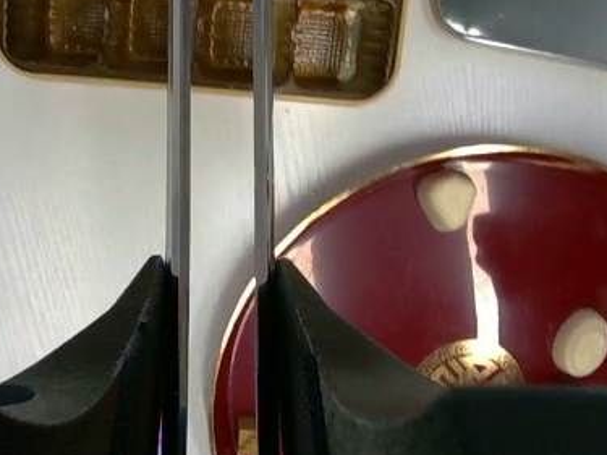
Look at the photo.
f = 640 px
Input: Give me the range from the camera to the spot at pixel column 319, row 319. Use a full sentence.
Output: The depth at the spot at pixel column 319, row 319 is 4.2 inches.
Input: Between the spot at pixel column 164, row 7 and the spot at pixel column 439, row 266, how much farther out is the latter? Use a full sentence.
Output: Along the optical axis, the spot at pixel column 439, row 266 lies beyond the spot at pixel column 164, row 7 by 2.2 inches.
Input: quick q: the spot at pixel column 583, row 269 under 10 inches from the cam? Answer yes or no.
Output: no
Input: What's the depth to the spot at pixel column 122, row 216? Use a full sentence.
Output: From where the picture was taken, the spot at pixel column 122, row 216 is about 13.5 inches away.
